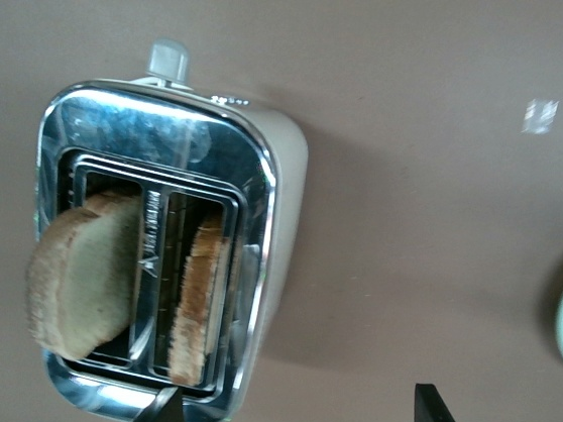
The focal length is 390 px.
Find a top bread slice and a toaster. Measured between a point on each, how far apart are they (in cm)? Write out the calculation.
Top bread slice: pixel (82, 270), depth ≈ 22.9 cm
Toaster: pixel (196, 151), depth ≈ 22.5 cm
Gap in the image plane ≈ 9.7 cm
Depth gap = 22.9 − 22.5 = 0.4 cm
Straight-line distance = √(gap in the image plane² + depth gap²) = √(9.7² + 0.4²) = 9.7 cm
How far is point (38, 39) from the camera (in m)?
0.379
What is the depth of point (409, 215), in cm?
42.0
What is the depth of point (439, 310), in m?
0.455
